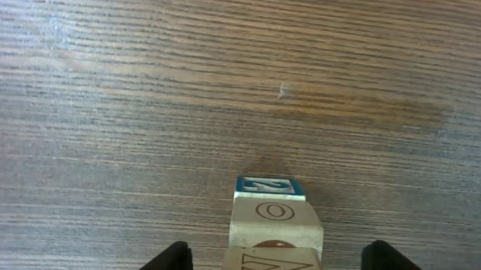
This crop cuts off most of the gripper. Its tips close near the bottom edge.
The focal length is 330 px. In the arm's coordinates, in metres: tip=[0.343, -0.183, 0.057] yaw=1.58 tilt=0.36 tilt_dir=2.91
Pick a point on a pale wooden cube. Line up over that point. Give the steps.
Pale wooden cube: at (276, 223)
Going straight down, the gripper lands at: (279, 258)
Gap right in the image ≈ 0.000 m
Gap up in the image ≈ 0.007 m
Image right, in the arm's axes = (cos(yaw), sin(yaw)) = (cos(1.58), sin(1.58)) = (-0.009, 1.000)
Image up, in the arm's axes = (-sin(yaw), cos(yaw)) = (-1.000, -0.009)
Move = gap right × image right + gap up × image up = 0.000 × (-0.009, 1.000) + 0.007 × (-1.000, -0.009) = (-0.007, 0.000) m
Target = tip + move = (0.343, -0.183) + (-0.007, 0.000) = (0.336, -0.183) m
Length of the move = √((-0.007)² + 0.000²) = 0.007 m
Lined up to begin with (within 0.02 m)? 0.007 < 0.02, so yes
